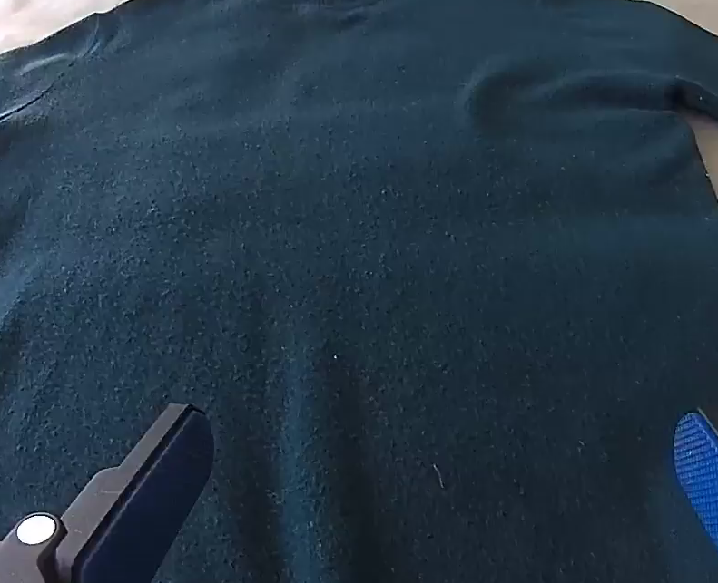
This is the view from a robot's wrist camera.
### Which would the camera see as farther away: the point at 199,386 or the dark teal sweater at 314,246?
dark teal sweater at 314,246

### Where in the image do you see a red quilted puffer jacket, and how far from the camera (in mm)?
Not in this picture.

